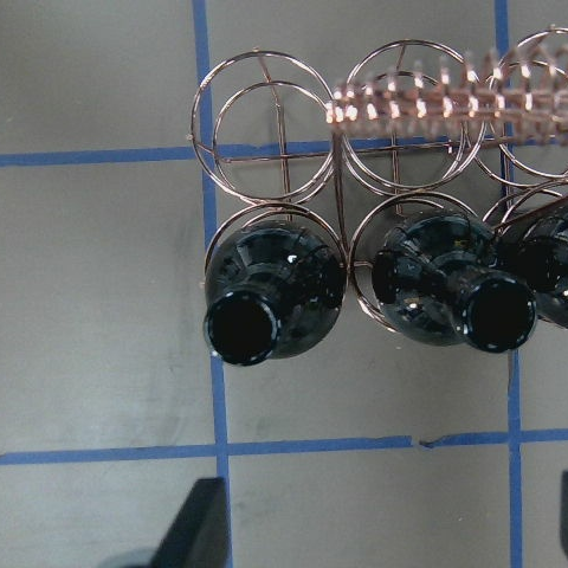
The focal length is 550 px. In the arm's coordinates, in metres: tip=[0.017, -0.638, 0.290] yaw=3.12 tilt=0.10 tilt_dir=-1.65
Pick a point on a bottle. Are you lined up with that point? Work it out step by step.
Bottle: pixel (273, 278)
Going straight down, the gripper lands at: (364, 358)
Offset right in the image: about -0.040 m
Offset up in the image: about 0.062 m
Image right, in the arm's axes = (cos(yaw), sin(yaw)) = (cos(3.12), sin(3.12)) = (-1.000, 0.022)
Image up, in the arm's axes = (-sin(yaw), cos(yaw)) = (-0.022, -1.000)
Move = offset right * image right + offset up * image up = -0.040 * (-1.000, 0.022) + 0.062 * (-0.022, -1.000) = (0.039, -0.063) m
Target = tip + move = (0.017, -0.638) + (0.039, -0.063) = (0.056, -0.701) m
Distance to move = sqrt(0.039^2 + (-0.063)^2) = 0.074 m
Lined up (within 0.02 m)? 0.074 >= 0.02, so no
